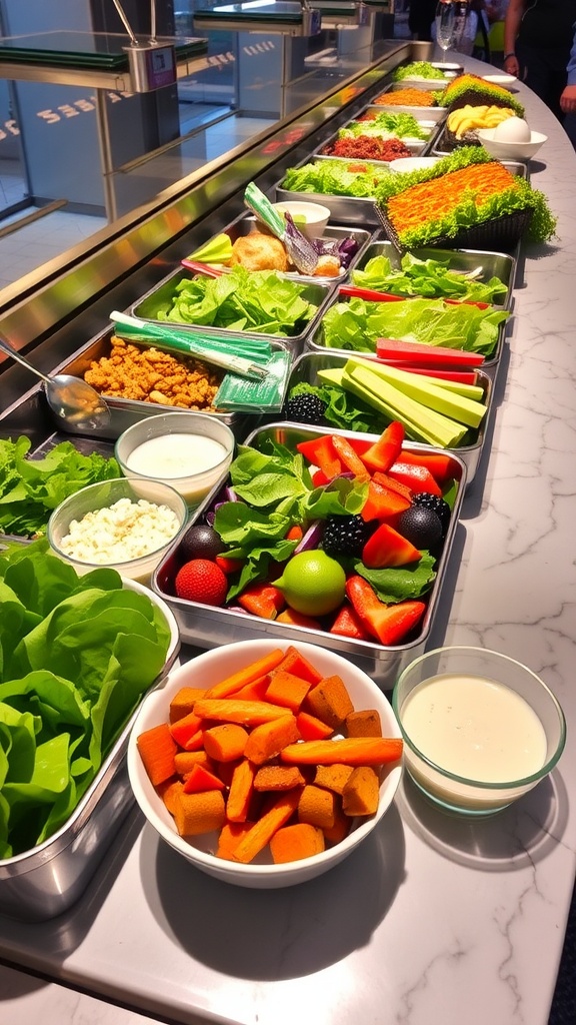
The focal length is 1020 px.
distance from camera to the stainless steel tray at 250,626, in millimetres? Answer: The depth is 767 mm.
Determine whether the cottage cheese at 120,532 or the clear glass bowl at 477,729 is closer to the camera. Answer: The clear glass bowl sits closer.
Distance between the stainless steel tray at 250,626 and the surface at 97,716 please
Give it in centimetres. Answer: Somewhere around 16.0 cm.
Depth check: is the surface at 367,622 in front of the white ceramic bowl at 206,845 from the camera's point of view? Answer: no
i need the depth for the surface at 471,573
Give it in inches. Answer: It's 35.6 in away.
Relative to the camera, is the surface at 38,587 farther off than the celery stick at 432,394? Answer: no
